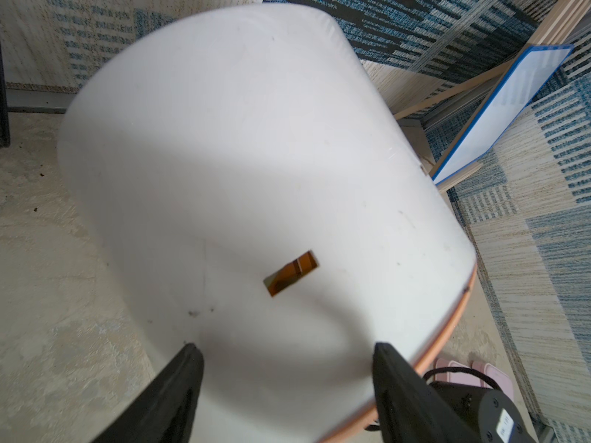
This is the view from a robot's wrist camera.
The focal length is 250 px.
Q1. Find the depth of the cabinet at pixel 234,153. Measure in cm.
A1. 10.2 centimeters

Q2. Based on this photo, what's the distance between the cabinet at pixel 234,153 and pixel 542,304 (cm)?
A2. 76.1 centimeters

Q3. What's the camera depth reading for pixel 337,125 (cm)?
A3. 11.6 centimeters

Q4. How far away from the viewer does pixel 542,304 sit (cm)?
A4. 56.5 centimeters

